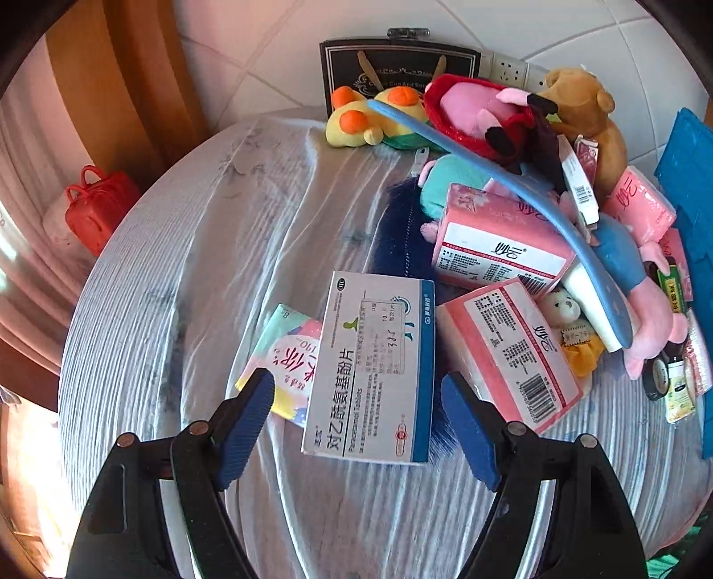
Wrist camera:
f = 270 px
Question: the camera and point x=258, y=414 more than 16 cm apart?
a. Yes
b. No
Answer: b. No

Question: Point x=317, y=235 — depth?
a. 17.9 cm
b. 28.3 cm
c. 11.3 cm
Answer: b. 28.3 cm

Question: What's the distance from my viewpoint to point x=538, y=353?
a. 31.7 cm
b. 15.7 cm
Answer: b. 15.7 cm

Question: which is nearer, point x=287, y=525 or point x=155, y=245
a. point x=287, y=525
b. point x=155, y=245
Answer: a. point x=287, y=525

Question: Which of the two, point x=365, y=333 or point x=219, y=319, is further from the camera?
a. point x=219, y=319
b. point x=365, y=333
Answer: a. point x=219, y=319

